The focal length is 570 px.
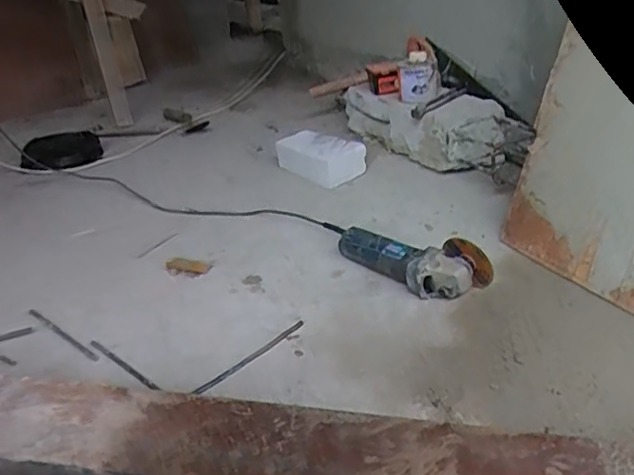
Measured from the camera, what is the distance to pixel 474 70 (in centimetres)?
141.2

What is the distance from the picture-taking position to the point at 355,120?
1.501 meters

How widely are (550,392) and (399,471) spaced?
293 mm

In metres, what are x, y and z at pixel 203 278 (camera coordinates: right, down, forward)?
(-0.205, 0.075, 1.027)

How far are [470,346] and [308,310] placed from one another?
0.855 ft

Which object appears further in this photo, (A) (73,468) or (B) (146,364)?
(B) (146,364)

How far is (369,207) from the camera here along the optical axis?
47.51 inches

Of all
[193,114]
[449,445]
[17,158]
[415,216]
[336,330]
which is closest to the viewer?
[449,445]

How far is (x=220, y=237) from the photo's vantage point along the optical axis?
1117 millimetres

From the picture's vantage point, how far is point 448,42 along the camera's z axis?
4.580 ft

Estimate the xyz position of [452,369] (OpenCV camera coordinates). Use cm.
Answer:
(18.7, 18.1, 77.8)

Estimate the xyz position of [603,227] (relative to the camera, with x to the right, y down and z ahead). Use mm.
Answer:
(436, -15, 862)

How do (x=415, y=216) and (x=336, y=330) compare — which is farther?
(x=415, y=216)

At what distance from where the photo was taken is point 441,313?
88.4cm

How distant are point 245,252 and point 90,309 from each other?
0.997 ft

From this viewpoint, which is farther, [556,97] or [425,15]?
[425,15]

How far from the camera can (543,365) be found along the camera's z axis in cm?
77.6

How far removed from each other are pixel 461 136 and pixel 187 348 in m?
0.722

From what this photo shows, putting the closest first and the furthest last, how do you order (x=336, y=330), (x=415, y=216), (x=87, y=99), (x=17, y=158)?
(x=336, y=330)
(x=415, y=216)
(x=17, y=158)
(x=87, y=99)

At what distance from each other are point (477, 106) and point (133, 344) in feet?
2.805

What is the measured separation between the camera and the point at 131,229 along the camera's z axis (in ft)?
3.788

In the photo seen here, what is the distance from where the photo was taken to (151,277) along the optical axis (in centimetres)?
107.9

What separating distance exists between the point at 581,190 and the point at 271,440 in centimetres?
61.5
